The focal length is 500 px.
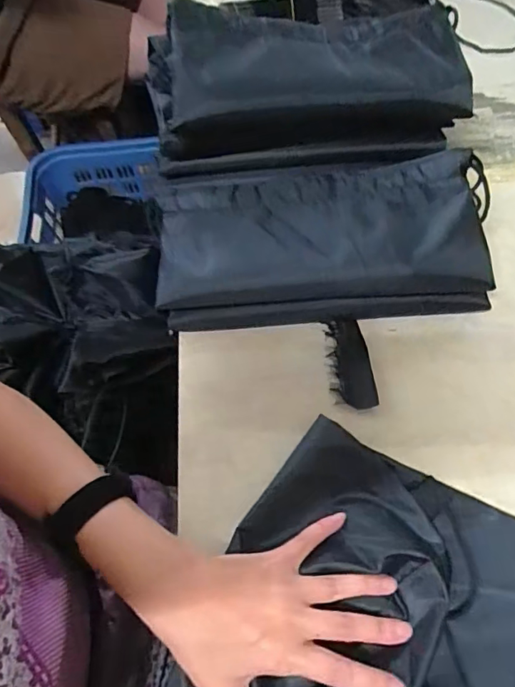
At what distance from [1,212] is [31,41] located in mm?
749

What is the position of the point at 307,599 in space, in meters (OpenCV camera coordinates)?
(0.034, 0.174, 0.341)

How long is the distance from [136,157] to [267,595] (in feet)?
3.74

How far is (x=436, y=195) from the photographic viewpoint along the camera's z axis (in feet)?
1.44

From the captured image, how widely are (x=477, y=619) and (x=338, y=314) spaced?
0.852 ft

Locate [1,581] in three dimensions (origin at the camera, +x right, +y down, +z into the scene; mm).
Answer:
(-136, 126, 269)

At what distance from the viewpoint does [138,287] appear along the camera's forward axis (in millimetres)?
686

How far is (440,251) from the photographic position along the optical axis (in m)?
0.43

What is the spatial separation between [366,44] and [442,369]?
0.32 m

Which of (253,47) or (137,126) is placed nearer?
(253,47)

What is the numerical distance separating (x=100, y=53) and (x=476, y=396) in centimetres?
99.7

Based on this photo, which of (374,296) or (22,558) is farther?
(374,296)

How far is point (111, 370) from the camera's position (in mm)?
609

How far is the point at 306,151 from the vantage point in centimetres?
49.6

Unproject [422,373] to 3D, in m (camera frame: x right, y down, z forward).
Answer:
(0.146, 0.026, 0.443)

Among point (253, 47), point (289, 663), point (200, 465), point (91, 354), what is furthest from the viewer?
point (91, 354)

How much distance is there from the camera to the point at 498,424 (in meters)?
0.42

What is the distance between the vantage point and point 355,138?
490 mm

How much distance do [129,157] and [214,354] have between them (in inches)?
37.17

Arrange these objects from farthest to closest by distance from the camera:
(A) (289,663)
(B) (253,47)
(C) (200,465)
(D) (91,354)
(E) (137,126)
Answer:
(E) (137,126) → (D) (91,354) → (B) (253,47) → (C) (200,465) → (A) (289,663)

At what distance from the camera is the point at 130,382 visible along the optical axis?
62.1 centimetres

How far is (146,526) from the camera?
34.4 cm

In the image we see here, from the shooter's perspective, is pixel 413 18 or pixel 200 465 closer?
pixel 200 465
